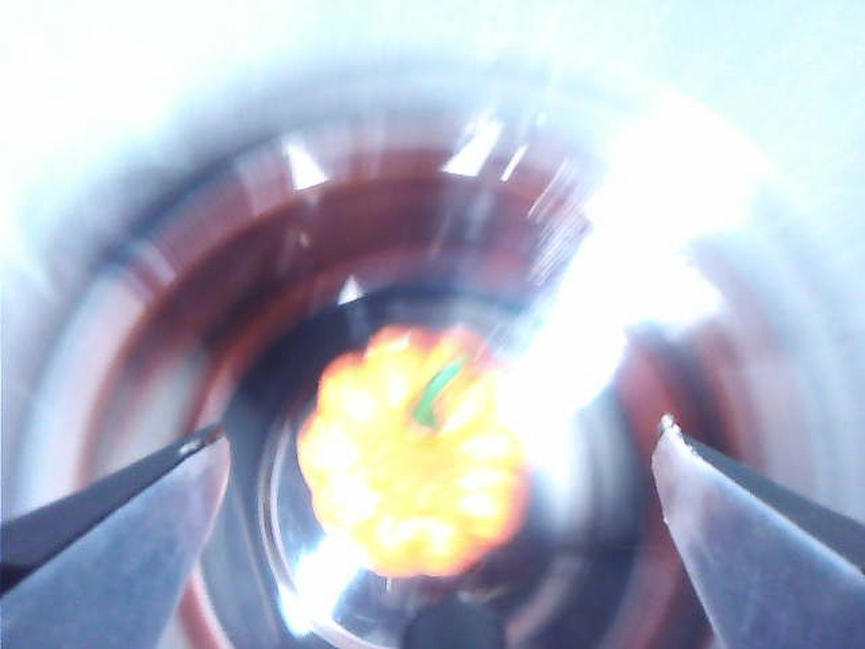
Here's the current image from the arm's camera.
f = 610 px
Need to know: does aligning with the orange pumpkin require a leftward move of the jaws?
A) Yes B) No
A
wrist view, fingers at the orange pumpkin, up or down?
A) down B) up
A
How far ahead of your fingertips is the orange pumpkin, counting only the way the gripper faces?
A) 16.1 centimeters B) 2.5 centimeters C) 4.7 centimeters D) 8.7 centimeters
C
